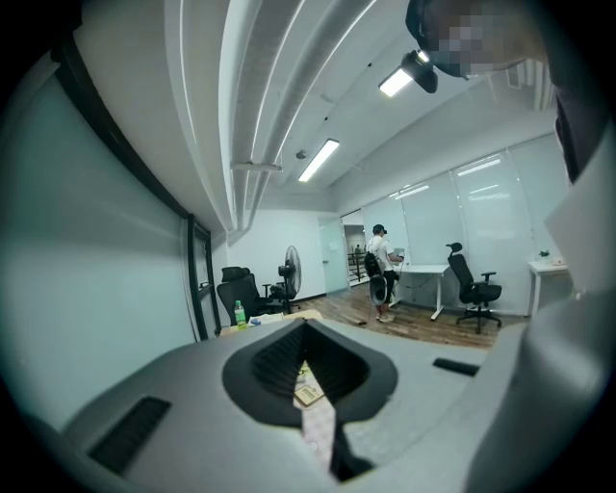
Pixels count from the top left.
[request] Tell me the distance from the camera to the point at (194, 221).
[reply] 4.3 feet
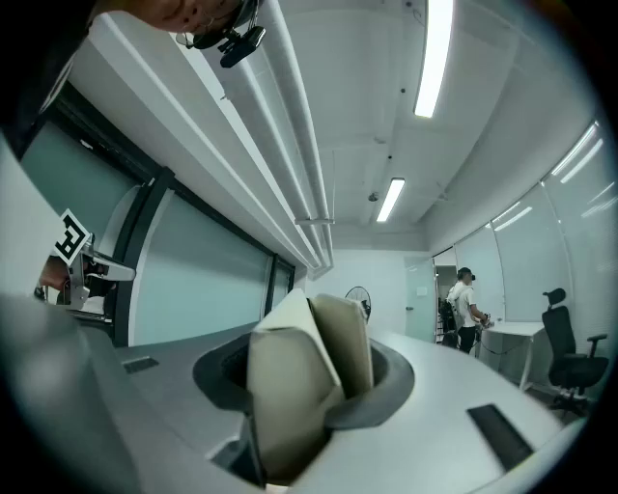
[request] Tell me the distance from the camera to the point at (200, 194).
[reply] 2.8 feet
